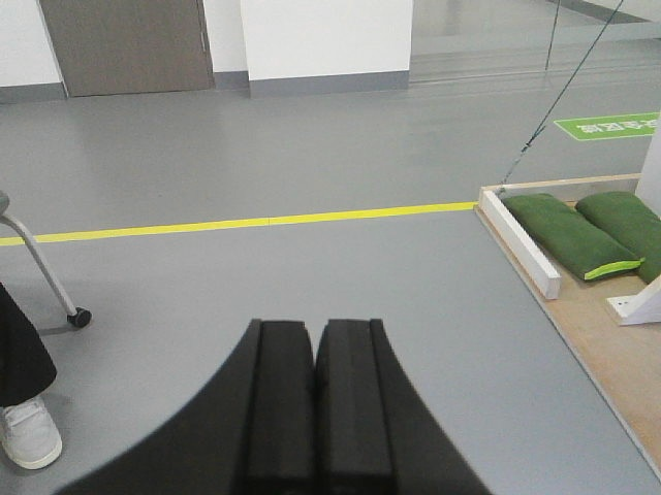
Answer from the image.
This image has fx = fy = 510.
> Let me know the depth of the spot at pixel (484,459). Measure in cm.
~103.6 cm
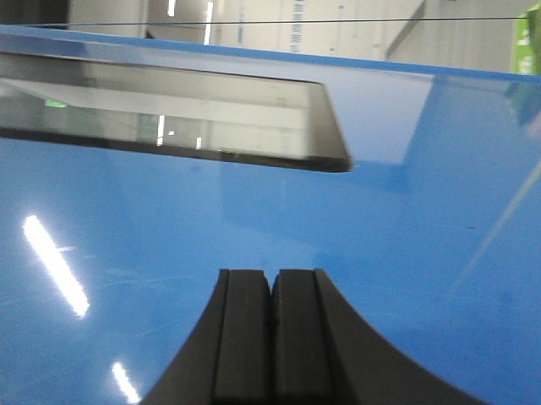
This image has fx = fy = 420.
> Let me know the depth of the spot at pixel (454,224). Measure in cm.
~25.8 cm
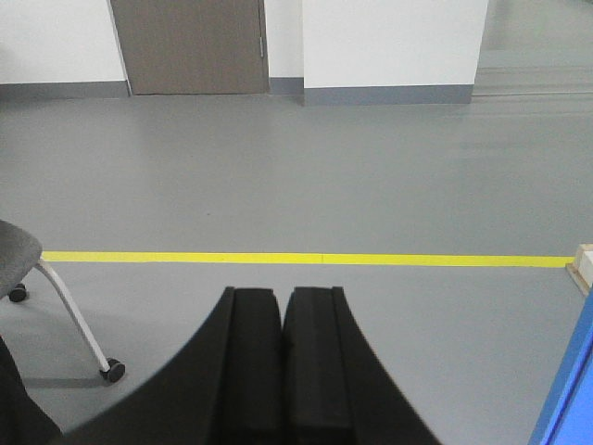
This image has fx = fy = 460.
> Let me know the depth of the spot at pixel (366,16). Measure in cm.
~243.1 cm
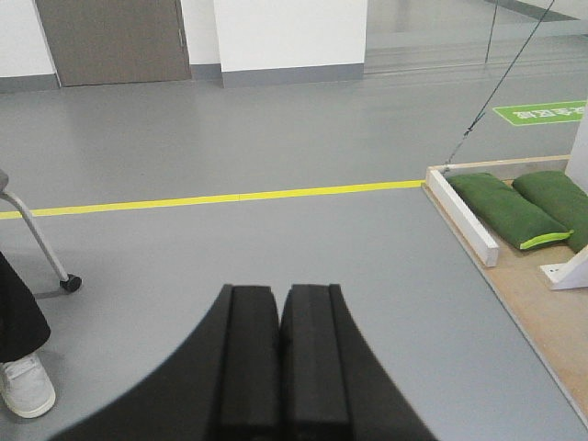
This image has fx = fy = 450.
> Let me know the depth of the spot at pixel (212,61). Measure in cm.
~318.3 cm
